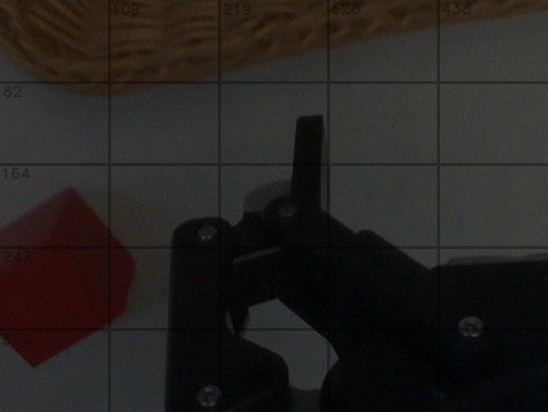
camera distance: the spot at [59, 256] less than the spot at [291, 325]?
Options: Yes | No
Yes
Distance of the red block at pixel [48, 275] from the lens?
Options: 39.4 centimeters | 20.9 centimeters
39.4 centimeters
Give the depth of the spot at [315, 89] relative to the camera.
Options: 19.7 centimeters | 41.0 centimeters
41.0 centimeters
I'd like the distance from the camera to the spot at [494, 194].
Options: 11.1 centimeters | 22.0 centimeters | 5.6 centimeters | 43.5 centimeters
43.5 centimeters
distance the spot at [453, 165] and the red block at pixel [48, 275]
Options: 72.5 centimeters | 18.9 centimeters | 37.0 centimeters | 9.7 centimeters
18.9 centimeters
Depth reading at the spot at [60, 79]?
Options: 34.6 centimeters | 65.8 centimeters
34.6 centimeters
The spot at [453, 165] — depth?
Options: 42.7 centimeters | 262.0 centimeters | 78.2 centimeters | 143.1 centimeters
42.7 centimeters
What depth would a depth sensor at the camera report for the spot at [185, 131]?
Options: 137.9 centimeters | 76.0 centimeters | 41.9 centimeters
41.9 centimeters
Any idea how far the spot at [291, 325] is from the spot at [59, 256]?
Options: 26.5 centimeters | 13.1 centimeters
13.1 centimeters
